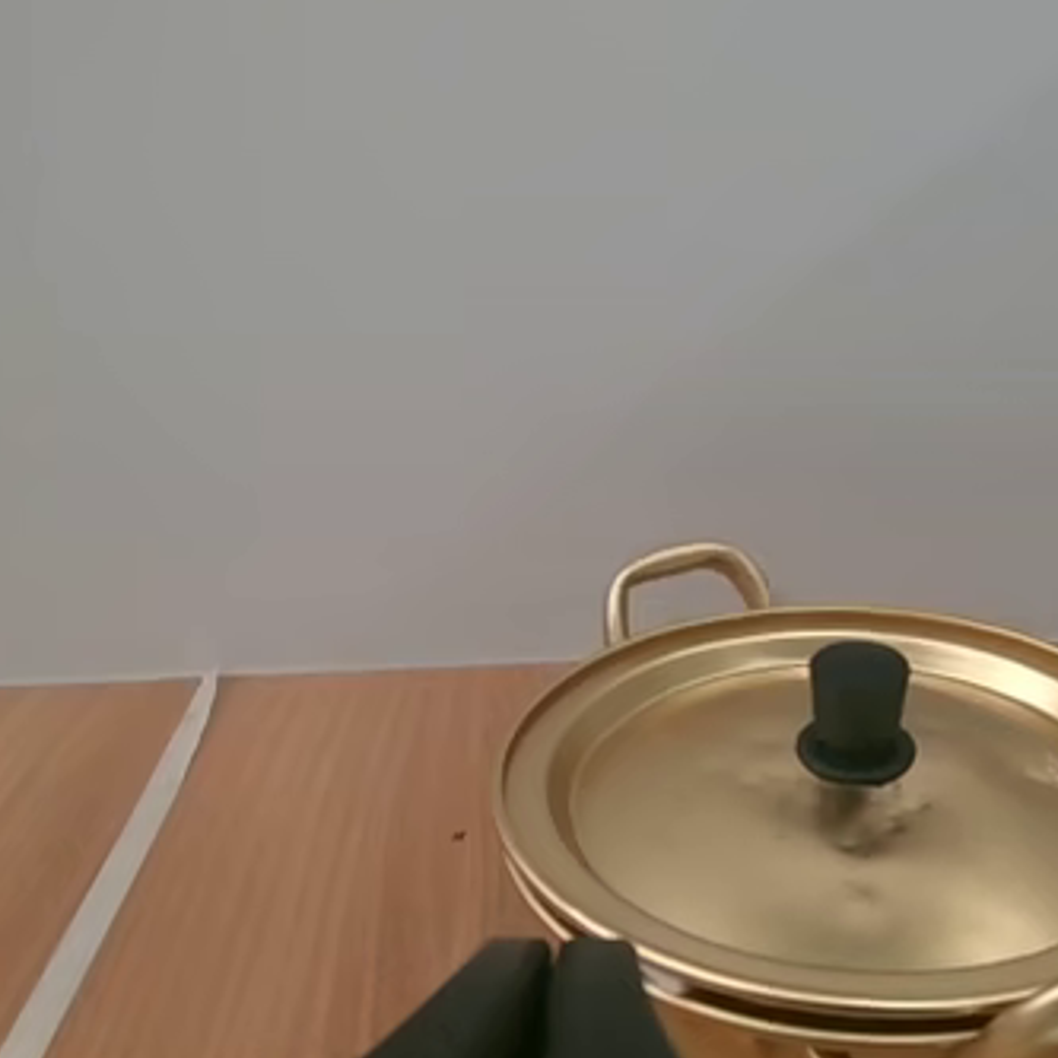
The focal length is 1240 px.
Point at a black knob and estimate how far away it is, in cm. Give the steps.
Location: (853, 745)
Edge pixels: (856, 643), (856, 783)
Apparent size = 783 - 643 = 140 px
Physical size ≈ 3.2 cm
Depth = focal length * physical size / apparent size = 1240 * 3.2 / 140 = 28.3 cm
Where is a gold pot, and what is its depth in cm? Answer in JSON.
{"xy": [910, 856], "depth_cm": 26.3}
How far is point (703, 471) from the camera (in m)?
0.469
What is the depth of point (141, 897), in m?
0.375
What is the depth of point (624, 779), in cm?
29.7
